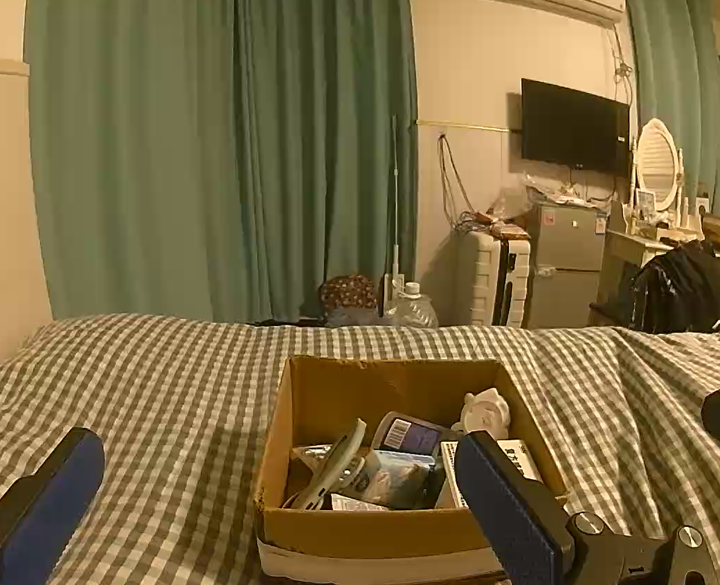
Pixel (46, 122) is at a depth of 620 mm.
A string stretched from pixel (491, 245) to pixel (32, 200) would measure 1681 mm.
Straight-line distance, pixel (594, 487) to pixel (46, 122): 1040 mm.
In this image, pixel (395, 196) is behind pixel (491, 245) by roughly 471 mm.
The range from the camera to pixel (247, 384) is 522 mm.
